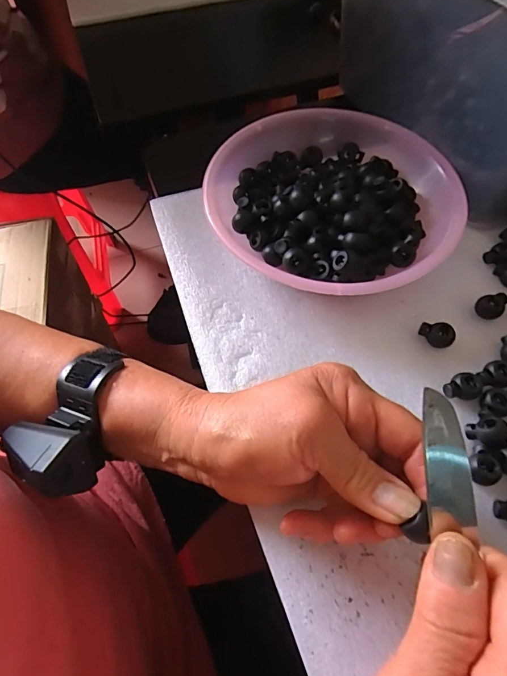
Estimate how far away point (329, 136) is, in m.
0.303
